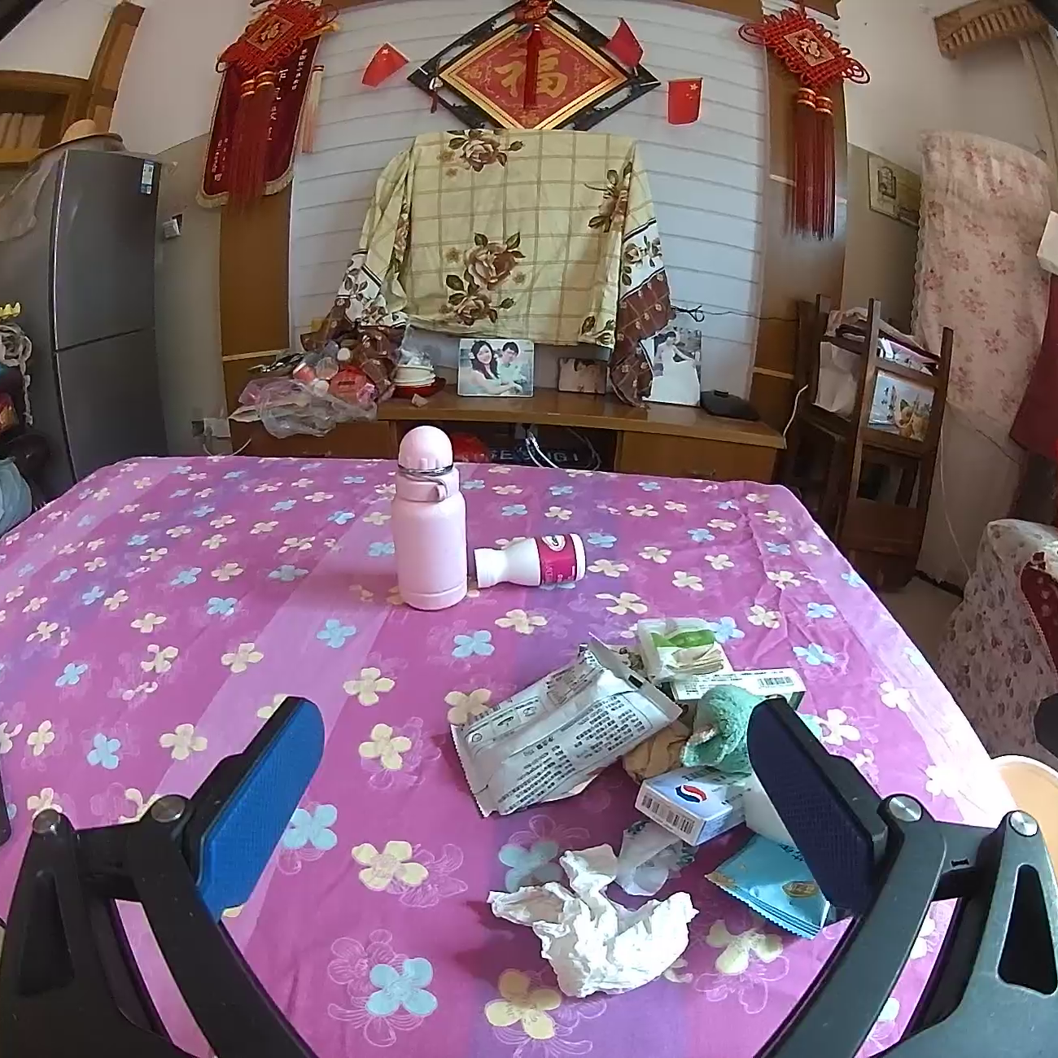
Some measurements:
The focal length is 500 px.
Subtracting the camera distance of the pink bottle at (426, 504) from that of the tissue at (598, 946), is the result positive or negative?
Negative
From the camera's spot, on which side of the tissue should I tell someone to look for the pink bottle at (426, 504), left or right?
Left
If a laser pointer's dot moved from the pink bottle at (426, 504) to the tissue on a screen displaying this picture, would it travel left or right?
Right
